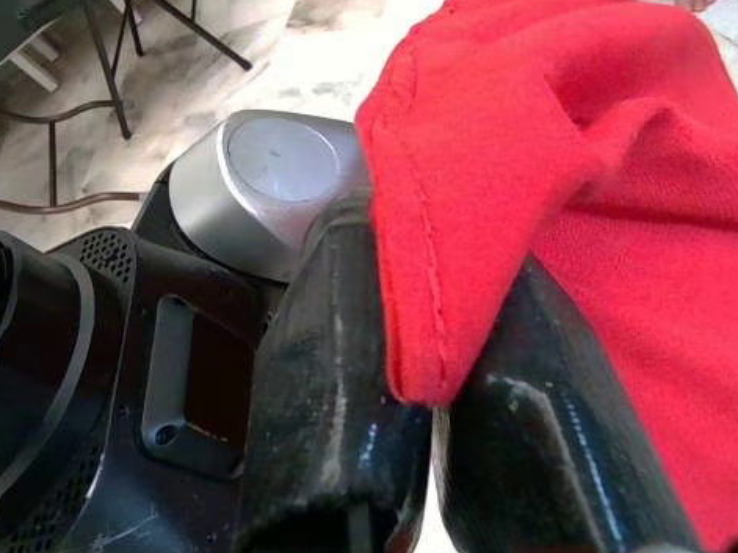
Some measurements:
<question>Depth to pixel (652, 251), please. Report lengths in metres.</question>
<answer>0.110 metres</answer>
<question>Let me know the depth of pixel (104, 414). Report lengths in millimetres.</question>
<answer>153 millimetres</answer>
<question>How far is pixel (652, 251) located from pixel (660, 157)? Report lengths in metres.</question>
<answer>0.016 metres</answer>
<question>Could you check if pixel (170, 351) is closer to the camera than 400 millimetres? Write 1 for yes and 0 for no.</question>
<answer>1</answer>
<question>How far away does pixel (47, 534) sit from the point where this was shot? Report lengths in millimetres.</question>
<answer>146 millimetres</answer>
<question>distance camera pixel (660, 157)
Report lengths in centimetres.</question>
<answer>10.7 centimetres</answer>
